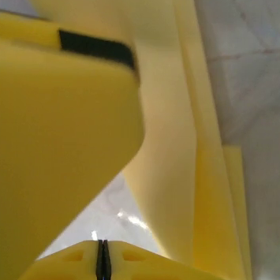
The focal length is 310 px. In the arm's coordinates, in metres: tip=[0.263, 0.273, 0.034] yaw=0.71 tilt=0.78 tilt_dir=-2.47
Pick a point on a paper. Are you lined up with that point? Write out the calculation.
Paper: at (180, 106)
Where the gripper would land if lowered straight down: (148, 220)
Gap right in the image ≈ 0.007 m
Gap up in the image ≈ 0.042 m
Image right, in the arm's axes = (cos(yaw), sin(yaw)) = (cos(0.71), sin(0.71)) = (0.758, 0.652)
Image up, in the arm's axes = (-sin(yaw), cos(yaw)) = (-0.652, 0.758)
Move = gap right × image right + gap up × image up = 0.007 × (0.758, 0.652) + 0.042 × (-0.652, 0.758) = (-0.022, 0.036) m
Goal = tip + move = (0.263, 0.273) + (-0.022, 0.036) = (0.241, 0.309) m
Distance to move = √((-0.022)² + 0.036²) = 0.042 m
Lined up (within 0.02 m)? 0.042 ≥ 0.02, so no
